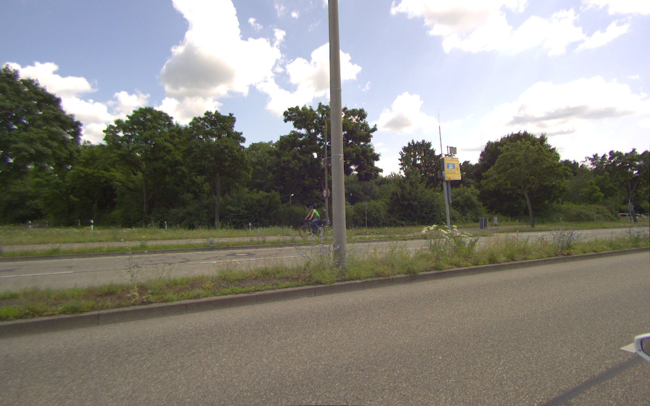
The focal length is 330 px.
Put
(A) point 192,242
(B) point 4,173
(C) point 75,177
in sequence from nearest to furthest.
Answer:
(A) point 192,242
(B) point 4,173
(C) point 75,177

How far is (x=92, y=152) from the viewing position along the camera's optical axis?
1765 inches

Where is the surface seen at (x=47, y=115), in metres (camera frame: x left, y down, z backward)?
(26.09, -8.06, -31.06)

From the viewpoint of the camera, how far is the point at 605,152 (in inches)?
1919

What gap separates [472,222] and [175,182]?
116 feet

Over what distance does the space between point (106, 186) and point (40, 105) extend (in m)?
21.5

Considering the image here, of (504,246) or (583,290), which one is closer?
(583,290)

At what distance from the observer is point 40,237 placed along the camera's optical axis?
47.6 feet

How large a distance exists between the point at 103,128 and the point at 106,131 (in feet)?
6.74

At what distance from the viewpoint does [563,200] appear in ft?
200

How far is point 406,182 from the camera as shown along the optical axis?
34.6 m

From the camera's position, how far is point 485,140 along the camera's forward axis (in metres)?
49.2

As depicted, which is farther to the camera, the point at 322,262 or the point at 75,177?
the point at 75,177

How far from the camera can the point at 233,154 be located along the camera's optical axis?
32786 millimetres

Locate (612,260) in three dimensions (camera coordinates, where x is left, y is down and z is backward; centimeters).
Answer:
(-826, 152, -964)

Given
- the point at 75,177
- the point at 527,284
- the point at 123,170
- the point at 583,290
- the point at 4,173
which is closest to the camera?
the point at 583,290

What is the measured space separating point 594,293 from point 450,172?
1629 centimetres

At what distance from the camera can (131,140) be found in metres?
36.4

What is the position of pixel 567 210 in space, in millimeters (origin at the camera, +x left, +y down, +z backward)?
(-36434, 747, -50607)

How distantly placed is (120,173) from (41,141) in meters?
17.7

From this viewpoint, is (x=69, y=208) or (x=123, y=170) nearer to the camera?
(x=123, y=170)

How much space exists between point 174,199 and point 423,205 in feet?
95.1

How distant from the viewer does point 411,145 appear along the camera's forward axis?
69525 millimetres
